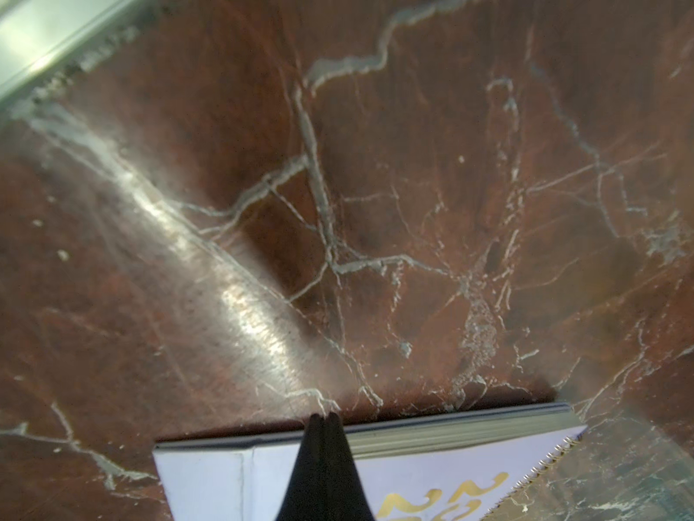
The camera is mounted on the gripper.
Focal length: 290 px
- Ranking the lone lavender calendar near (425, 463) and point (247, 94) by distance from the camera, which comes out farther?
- The lone lavender calendar near (425, 463) is the more distant one.
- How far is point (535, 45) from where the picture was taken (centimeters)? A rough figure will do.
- 7 centimeters from the camera.
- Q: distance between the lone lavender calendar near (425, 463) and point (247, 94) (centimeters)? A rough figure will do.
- Approximately 16 centimeters.
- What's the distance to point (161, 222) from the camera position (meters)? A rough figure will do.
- Maybe 0.07 meters.
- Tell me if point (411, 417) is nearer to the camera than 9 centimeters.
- no
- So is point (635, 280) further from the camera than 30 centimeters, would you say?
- no
